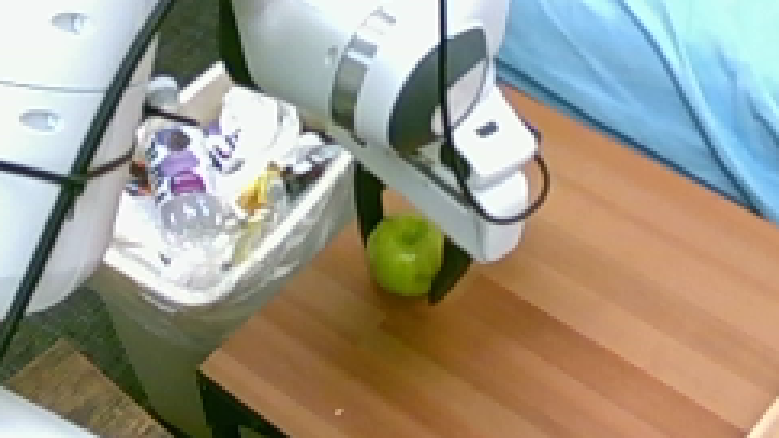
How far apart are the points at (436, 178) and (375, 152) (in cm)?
7.3
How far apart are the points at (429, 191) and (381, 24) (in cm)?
21.0
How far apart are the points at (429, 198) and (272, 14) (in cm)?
24.5
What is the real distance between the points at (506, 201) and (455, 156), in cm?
5.6
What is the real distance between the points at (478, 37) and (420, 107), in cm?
7.3
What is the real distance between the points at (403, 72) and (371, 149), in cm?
23.2
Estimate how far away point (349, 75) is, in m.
0.865
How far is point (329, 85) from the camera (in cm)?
87.4
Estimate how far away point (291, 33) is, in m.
0.876
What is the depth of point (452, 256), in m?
1.059
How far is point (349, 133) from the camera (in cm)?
109.5
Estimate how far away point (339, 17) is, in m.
0.873
